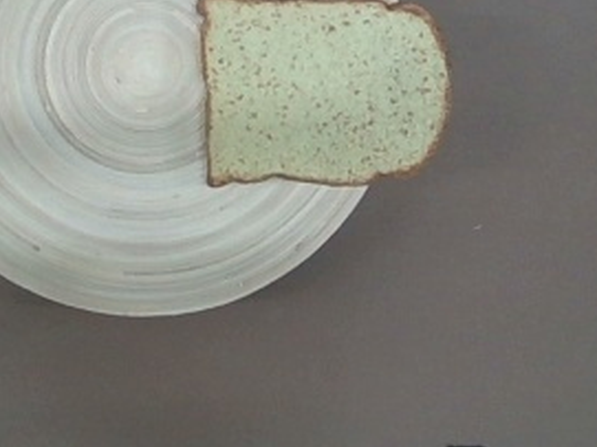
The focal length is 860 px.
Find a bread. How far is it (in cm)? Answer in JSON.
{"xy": [327, 86], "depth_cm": 49.0}
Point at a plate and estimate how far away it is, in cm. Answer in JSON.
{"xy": [38, 73], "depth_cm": 50.9}
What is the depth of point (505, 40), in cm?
54.6
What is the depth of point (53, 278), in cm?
51.9
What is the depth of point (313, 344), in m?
0.583
